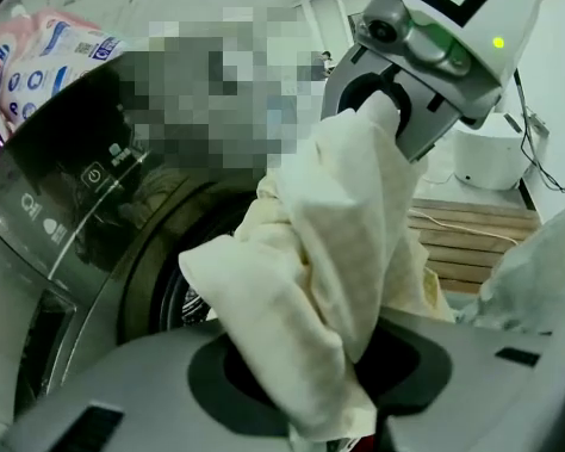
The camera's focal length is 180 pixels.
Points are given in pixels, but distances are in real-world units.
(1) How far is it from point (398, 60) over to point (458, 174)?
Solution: Approximately 1585 millimetres
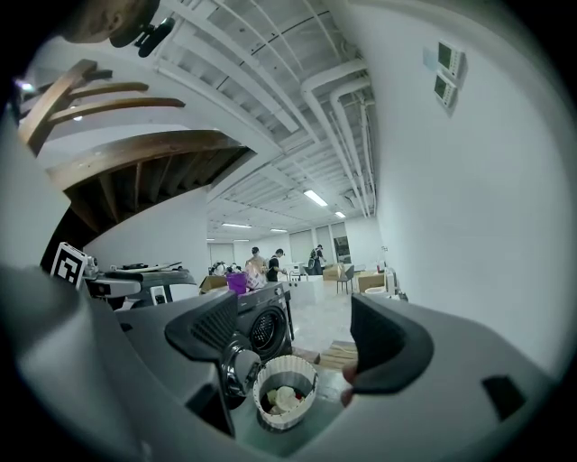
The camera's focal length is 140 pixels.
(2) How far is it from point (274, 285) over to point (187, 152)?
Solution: Approximately 1359 millimetres
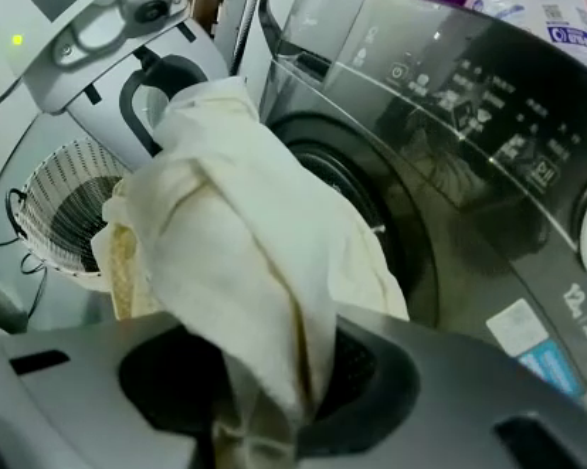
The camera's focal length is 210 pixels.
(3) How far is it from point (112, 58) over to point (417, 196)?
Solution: Approximately 229 millimetres
